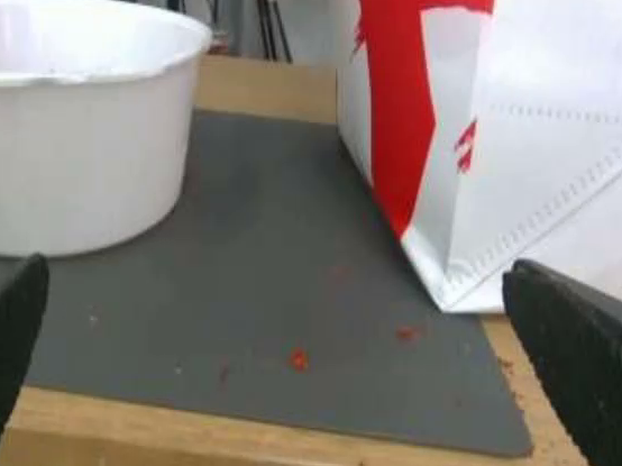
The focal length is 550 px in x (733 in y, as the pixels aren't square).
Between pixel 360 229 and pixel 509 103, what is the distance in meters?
0.137

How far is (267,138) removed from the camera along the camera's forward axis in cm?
56.8

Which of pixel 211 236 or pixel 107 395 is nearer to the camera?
pixel 107 395

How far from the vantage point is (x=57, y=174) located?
295mm

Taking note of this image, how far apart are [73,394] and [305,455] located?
0.108 m

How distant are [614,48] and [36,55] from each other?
41.9 cm

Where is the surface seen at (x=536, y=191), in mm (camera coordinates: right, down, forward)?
(123, -17, 327)

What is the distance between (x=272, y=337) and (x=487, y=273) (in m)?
0.132

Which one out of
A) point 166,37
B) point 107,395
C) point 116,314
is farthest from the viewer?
point 166,37

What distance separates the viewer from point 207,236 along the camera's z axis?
37.5 centimetres

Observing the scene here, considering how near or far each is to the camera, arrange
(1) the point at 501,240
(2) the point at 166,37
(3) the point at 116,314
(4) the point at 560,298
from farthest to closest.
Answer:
(2) the point at 166,37, (1) the point at 501,240, (3) the point at 116,314, (4) the point at 560,298

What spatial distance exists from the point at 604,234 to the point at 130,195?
0.918 feet

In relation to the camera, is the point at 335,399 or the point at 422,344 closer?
the point at 335,399

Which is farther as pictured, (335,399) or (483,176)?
(483,176)

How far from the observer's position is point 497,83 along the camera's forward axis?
311 millimetres

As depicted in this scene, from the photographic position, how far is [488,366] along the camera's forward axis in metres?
0.307

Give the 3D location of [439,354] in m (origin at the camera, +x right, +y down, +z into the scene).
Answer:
(0.068, 0.050, 0.308)

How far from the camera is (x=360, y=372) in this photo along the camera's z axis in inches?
11.16

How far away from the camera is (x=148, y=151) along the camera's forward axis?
13.10 inches

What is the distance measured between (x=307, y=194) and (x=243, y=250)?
4.27 inches

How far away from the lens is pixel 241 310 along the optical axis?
31.1 centimetres

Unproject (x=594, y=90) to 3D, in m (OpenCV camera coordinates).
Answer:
(0.147, -0.056, 0.315)

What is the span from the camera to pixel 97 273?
31.7 cm
